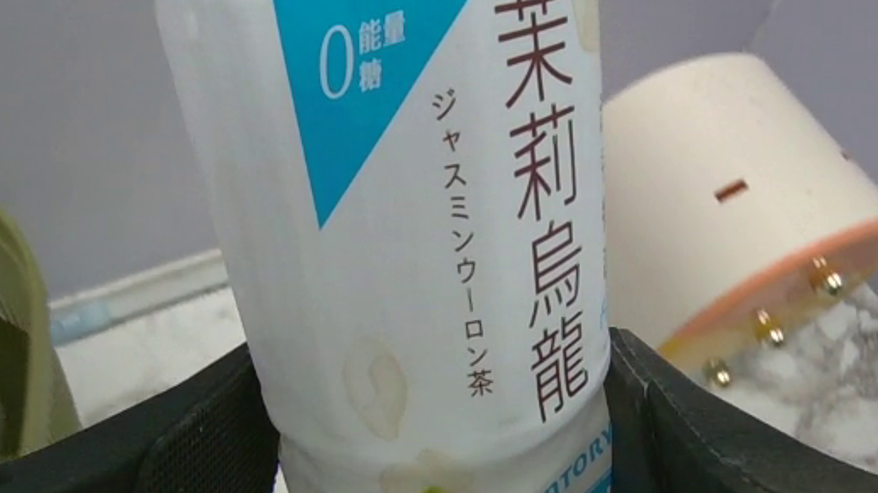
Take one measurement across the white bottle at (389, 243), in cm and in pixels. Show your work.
Actual size ≈ 5.1 cm
Endpoints: (224, 248), (601, 237)
Apparent size = √((601 − 224)² + (248 − 237)²) = 377 px
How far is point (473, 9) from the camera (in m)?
0.081
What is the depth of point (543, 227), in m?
0.095
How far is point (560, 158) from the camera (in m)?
0.094
